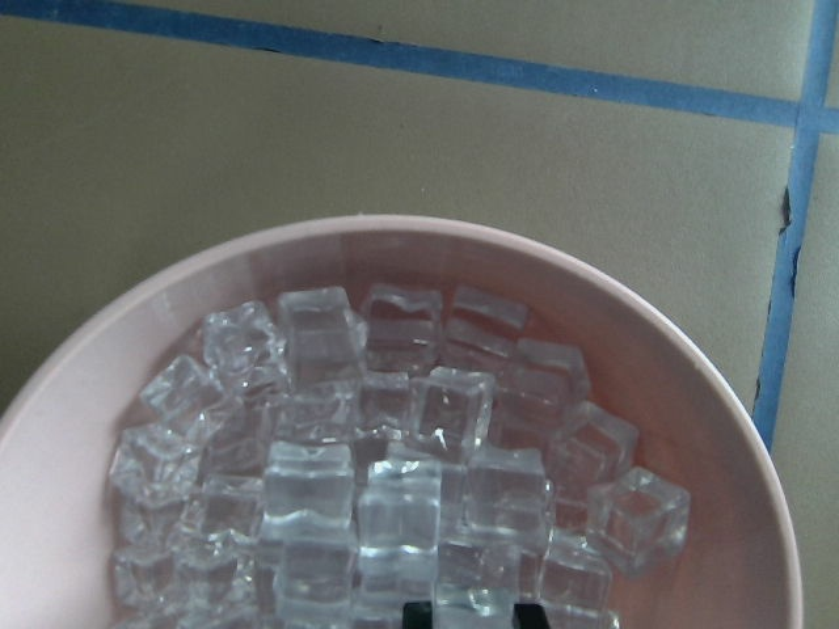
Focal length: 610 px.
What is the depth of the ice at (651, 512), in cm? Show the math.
True span ≈ 3.3 cm
Opposite edges: (589, 543), (689, 495)
Span in the image = sqrt((689 - 589)^2 + (543 - 495)^2) = 111 px
Depth = focal length * true span / span in the image = 610 * 3.3 / 111 = 18.1 cm
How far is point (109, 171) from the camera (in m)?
0.227
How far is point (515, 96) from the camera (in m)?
0.234
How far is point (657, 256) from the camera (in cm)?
24.2
